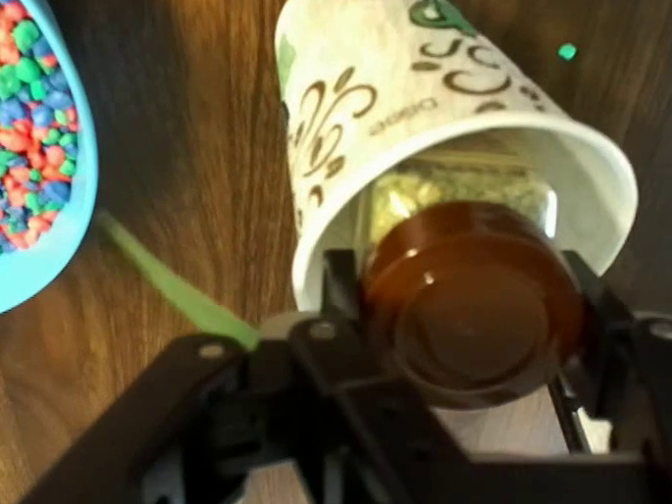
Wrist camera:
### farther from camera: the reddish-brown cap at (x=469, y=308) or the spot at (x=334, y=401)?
Of the two, the reddish-brown cap at (x=469, y=308) and the spot at (x=334, y=401), the farther is the reddish-brown cap at (x=469, y=308).

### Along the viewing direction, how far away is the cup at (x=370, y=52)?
In this image, the depth of the cup at (x=370, y=52) is roughly 7.2 in.

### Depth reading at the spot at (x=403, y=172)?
From where the picture was taken, the spot at (x=403, y=172) is about 6.1 in away.

